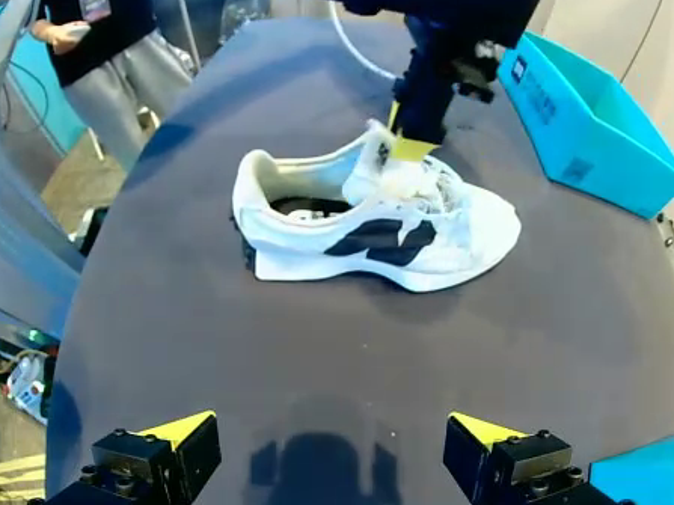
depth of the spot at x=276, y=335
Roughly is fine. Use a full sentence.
From the viewpoint of this photo, the spot at x=276, y=335 is 29cm away.
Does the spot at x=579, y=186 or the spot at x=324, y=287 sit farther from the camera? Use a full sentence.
Between the spot at x=579, y=186 and the spot at x=324, y=287, the object deeper in the scene is the spot at x=579, y=186.
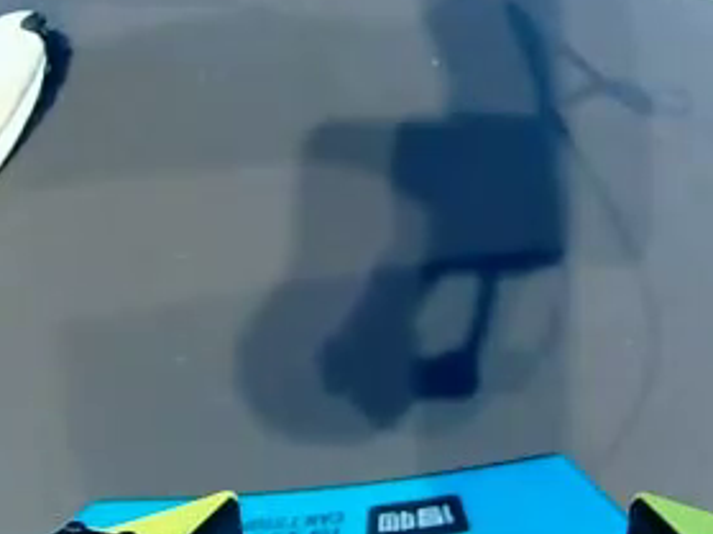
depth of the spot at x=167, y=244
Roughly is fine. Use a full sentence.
From the viewpoint of this photo, the spot at x=167, y=244 is 37cm away.
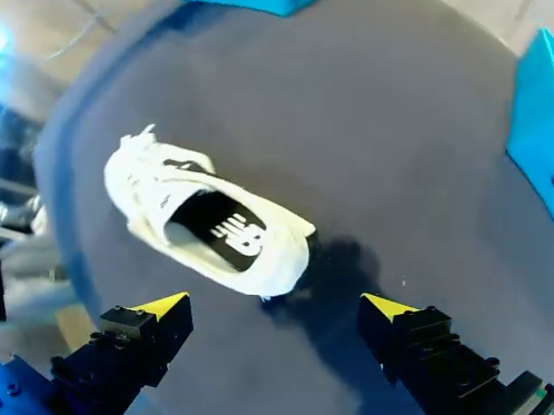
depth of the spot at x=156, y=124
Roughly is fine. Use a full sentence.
From the viewpoint of this photo, the spot at x=156, y=124 is 32cm away.
